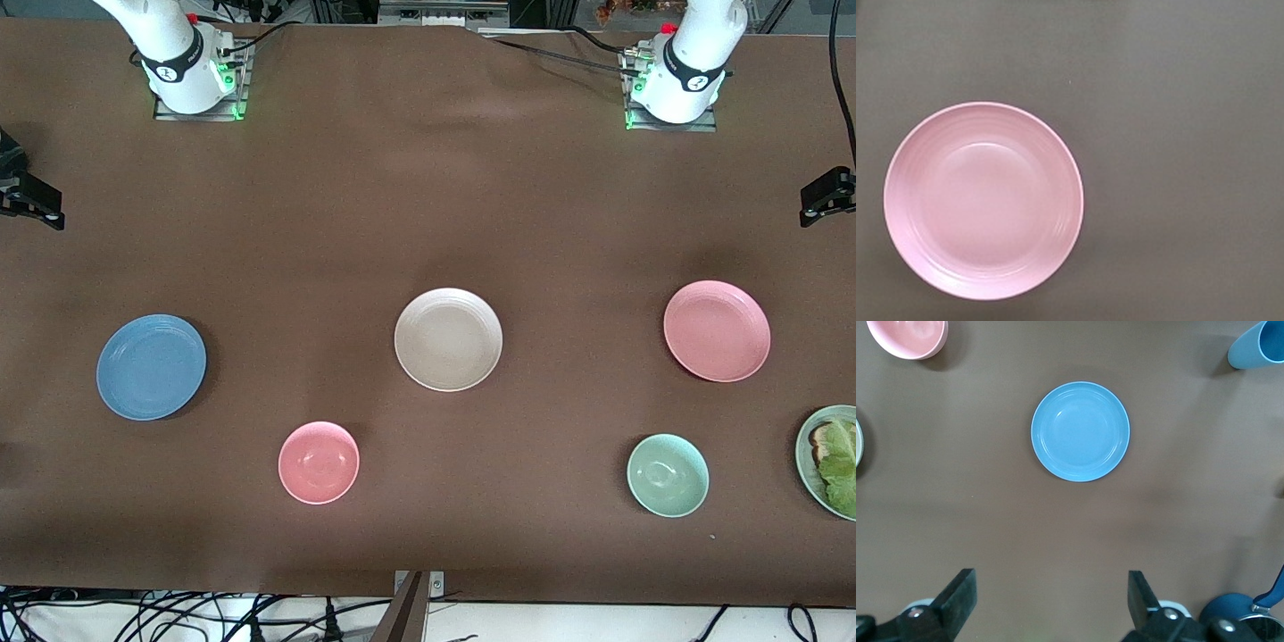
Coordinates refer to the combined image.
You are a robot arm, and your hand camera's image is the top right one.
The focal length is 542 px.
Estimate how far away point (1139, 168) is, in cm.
54.8
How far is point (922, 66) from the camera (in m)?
0.54
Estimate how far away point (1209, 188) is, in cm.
54.9
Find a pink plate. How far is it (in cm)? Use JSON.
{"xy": [984, 200], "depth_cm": 55.6}
